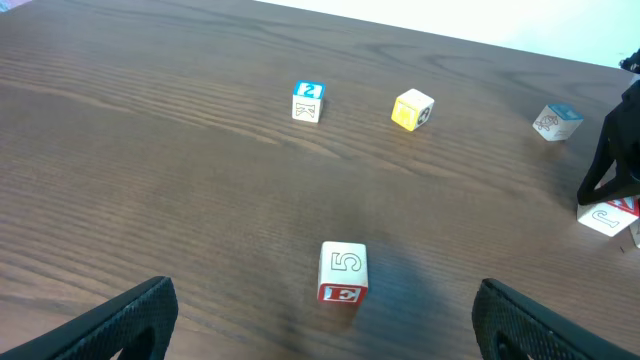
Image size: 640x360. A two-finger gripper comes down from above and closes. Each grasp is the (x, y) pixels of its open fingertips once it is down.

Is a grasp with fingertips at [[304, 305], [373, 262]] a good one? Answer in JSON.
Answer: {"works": true}

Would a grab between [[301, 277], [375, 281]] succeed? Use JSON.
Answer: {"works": true}

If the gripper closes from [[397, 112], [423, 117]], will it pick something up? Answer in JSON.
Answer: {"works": false, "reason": "too_narrow"}

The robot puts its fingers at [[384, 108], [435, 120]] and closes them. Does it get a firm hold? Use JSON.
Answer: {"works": true}

